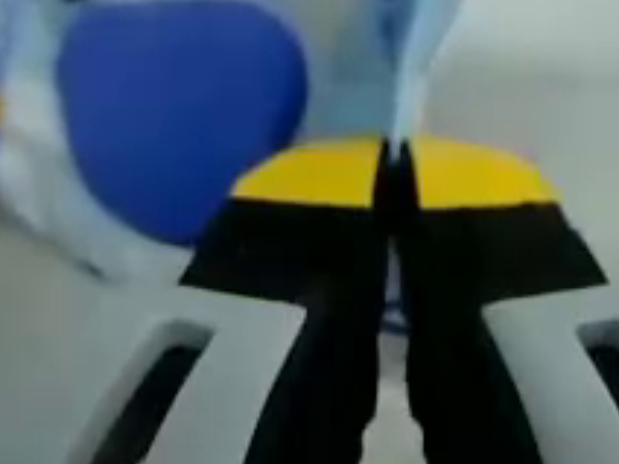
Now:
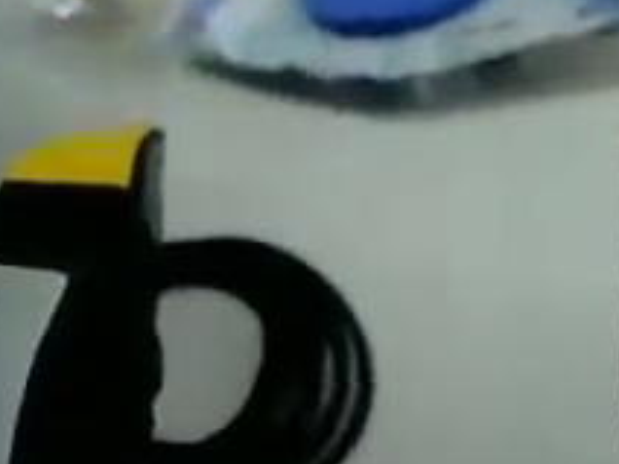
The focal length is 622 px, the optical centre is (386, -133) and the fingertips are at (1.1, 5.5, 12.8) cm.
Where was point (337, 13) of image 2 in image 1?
[102, 177]
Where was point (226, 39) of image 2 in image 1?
[16, 192]
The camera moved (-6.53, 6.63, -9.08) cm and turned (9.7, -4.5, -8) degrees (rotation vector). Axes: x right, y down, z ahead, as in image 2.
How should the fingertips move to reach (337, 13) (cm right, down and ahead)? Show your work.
Match in image 1: (102, 177)
Lens distortion: too large to triangulate
Depth by eye ≈ 24.2 cm
Right of the camera ≈ -2.0 cm
Down from the camera ≈ 5.8 cm
From the fingertips = (right, down, depth) - fingertips = (-2.0, 5.8, 24.2) - (1.1, 5.5, 12.8) = (-3.1, 0.3, 11.4) cm
Between the fingers? no
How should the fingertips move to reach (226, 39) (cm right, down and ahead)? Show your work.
Match in image 1: (16, 192)
Lens distortion: too large to triangulate
Depth by eye ≈ 25.8 cm
Right of the camera ≈ -7.0 cm
Down from the camera ≈ 7.5 cm
From the fingertips = (right, down, depth) - fingertips = (-7.0, 7.5, 25.8) - (1.1, 5.5, 12.8) = (-8.1, 2.0, 13.0) cm
Between the fingers? no
